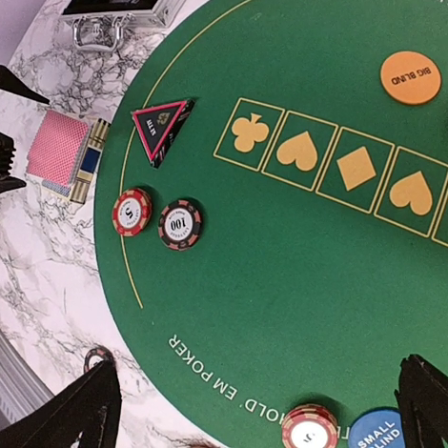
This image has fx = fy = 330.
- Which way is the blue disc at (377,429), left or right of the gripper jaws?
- Right
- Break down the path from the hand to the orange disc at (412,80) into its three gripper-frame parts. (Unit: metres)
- 0.121 metres to the right, 0.086 metres up, 0.185 metres forward
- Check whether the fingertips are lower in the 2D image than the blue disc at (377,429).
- No
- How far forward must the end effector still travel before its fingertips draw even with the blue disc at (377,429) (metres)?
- About 0.044 metres
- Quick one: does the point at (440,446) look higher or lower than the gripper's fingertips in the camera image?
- Lower
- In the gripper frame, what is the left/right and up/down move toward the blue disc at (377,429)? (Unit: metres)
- 0.086 metres to the right, 0.134 metres down
